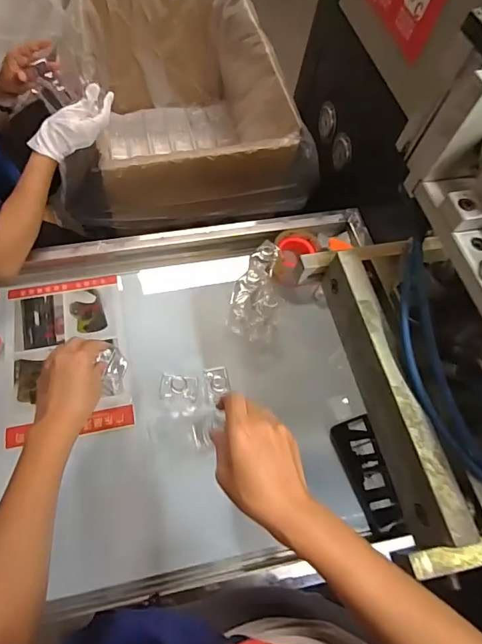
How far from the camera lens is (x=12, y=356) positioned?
2.343ft

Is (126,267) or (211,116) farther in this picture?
(211,116)

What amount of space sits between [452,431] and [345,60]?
764 mm

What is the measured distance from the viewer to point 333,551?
0.362 metres

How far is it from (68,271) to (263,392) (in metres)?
0.420

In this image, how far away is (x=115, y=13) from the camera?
100.9 cm

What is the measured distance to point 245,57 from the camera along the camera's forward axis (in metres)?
1.011

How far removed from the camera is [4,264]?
0.675m

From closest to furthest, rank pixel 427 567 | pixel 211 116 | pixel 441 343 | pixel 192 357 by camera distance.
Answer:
pixel 427 567 → pixel 441 343 → pixel 192 357 → pixel 211 116

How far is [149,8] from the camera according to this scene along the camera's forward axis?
1.013m

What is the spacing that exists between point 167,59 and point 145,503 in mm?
1106

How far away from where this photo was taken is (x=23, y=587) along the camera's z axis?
0.376 meters

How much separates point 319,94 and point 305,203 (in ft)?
0.804

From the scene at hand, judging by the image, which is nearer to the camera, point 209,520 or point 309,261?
point 309,261

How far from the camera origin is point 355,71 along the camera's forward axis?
2.745ft

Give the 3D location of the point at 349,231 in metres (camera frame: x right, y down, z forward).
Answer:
(0.215, -0.183, 0.859)

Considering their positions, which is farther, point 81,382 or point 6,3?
point 6,3

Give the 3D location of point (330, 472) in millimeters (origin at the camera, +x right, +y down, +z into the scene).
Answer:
(140, 238, 721)

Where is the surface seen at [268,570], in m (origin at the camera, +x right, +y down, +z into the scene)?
(0.033, 0.328, 0.603)

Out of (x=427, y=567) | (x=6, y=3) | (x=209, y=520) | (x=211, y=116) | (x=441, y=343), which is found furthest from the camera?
(x=211, y=116)

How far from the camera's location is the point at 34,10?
1.008m

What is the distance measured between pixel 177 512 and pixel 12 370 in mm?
366

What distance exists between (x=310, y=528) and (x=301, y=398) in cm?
38.6
